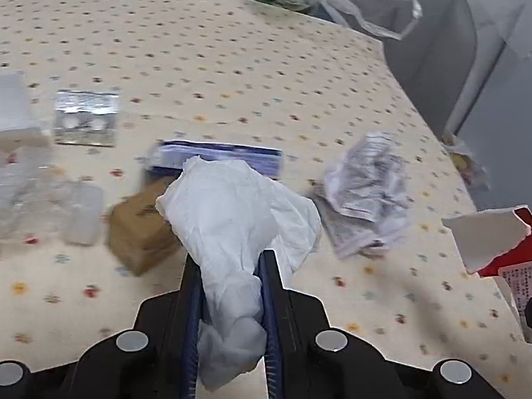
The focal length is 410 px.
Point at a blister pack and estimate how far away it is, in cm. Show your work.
Location: (86, 117)
Edge pixels: (83, 145), (87, 92)
Apparent size = sqrt((87 - 83)^2 + (145 - 92)^2) = 53 px
Real size ≈ 3.5 cm
Depth = focal length * real size / apparent size = 410 * 3.5 / 53 = 27.1 cm
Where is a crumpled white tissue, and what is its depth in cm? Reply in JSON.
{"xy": [238, 220], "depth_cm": 11.9}
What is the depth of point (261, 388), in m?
0.170
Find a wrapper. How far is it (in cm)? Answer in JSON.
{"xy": [503, 244], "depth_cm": 15.9}
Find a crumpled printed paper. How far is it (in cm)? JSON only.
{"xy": [364, 193], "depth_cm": 24.1}
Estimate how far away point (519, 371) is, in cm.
19.8
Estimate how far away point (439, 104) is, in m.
1.004
